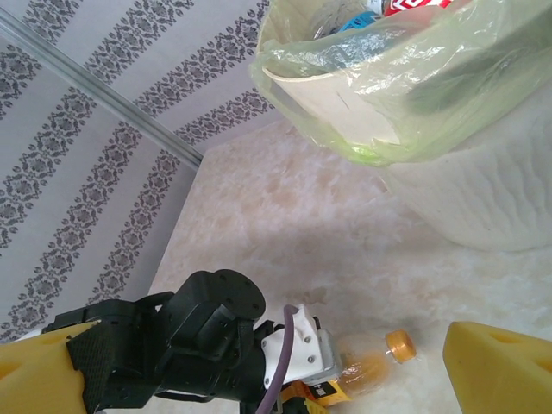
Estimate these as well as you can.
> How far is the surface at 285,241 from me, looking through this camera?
59.9 centimetres or so.
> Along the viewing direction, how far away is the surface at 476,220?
Maybe 30.9 centimetres.
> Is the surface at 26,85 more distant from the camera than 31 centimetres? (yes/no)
yes
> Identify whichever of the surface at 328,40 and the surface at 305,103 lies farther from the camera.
The surface at 305,103 is deeper.
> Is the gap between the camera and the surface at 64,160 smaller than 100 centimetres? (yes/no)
yes
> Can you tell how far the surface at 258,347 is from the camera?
Depth: 35.1 centimetres.
